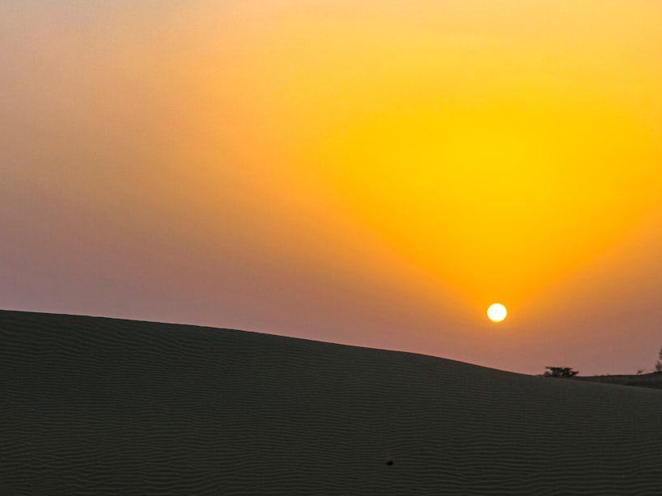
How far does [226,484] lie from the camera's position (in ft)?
35.8

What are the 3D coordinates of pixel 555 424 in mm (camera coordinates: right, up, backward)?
(3715, -2917, -14261)

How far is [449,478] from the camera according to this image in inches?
454

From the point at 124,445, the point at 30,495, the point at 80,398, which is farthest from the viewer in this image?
the point at 80,398

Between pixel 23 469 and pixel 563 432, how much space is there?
8179 mm

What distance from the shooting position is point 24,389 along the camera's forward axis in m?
15.1

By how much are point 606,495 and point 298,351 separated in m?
9.15

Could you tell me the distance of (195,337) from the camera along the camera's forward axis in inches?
773

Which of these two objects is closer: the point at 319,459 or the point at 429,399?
the point at 319,459

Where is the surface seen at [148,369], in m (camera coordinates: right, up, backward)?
(-3.60, -2.41, -16.82)

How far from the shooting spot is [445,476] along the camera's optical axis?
1158cm

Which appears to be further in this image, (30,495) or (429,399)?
(429,399)

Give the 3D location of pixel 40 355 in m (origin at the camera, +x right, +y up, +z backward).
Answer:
(-5.89, -2.19, -17.18)

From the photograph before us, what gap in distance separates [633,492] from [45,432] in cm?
828

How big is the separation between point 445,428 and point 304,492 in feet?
11.8

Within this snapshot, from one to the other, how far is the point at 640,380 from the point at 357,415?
1999 cm

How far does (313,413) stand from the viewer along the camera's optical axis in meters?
14.3

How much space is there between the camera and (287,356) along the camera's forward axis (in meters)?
18.5

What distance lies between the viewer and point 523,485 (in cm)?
1134

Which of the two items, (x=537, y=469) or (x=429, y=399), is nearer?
(x=537, y=469)

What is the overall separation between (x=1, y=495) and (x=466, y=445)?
6.53 metres

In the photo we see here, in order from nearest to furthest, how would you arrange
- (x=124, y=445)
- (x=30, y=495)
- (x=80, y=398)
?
1. (x=30, y=495)
2. (x=124, y=445)
3. (x=80, y=398)

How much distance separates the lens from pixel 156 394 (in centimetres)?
1513
